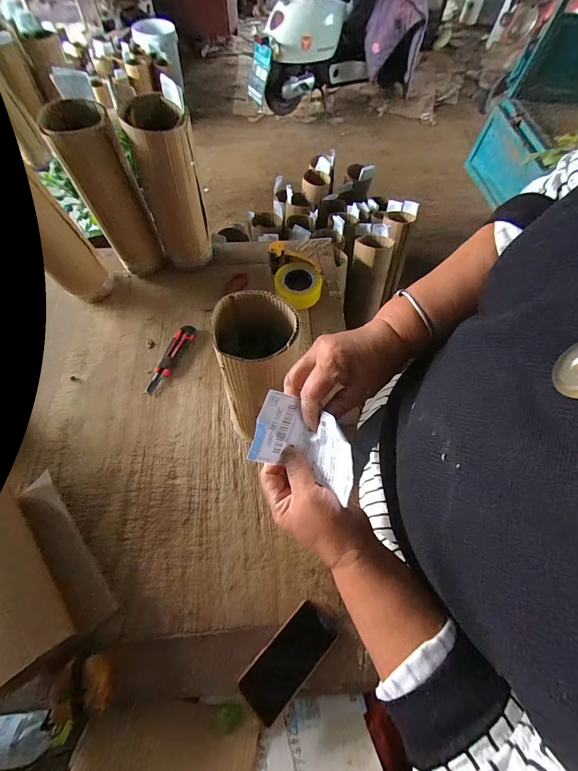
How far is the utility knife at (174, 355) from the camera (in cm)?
71.6
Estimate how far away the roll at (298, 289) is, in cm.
80.3
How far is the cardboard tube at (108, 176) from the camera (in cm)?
68.9
